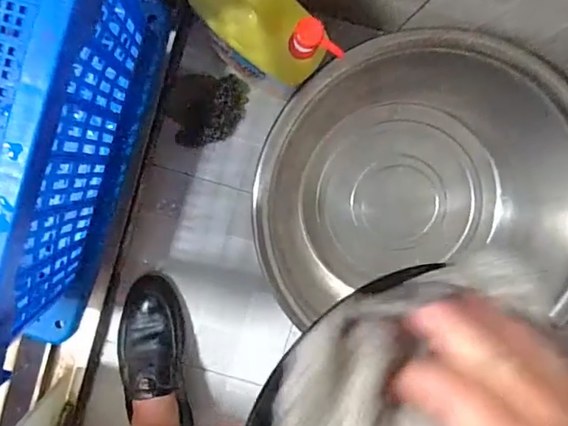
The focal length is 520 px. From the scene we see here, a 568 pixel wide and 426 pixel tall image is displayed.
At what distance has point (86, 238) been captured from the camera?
62.1 cm

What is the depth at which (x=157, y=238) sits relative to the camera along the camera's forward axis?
81.3 centimetres

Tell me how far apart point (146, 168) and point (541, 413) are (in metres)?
0.666

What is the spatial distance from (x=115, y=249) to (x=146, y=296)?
0.284 ft

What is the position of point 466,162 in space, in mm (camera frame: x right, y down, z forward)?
(282, -78, 845)

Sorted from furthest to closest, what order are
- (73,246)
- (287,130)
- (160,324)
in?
(160,324) → (287,130) → (73,246)

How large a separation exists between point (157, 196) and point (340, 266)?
1.017ft

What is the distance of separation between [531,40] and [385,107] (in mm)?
214

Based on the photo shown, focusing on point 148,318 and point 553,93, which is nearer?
point 553,93

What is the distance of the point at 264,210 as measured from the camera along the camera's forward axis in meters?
0.695

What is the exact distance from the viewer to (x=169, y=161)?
796mm

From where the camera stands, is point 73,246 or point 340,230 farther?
point 340,230

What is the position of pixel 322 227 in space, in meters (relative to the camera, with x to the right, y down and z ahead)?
(0.059, 0.023, 0.831)

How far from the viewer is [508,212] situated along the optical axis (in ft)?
2.712

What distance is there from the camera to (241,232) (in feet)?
2.743

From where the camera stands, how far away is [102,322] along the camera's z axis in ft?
2.681

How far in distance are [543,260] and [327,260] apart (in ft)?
0.994

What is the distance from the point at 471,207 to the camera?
849 mm

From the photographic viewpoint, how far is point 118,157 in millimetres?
623

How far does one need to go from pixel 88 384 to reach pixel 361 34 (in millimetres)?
678

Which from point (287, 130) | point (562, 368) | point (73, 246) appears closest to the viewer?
point (562, 368)

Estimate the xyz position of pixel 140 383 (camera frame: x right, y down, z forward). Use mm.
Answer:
(-212, 251, 752)

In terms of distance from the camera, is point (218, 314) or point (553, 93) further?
point (218, 314)
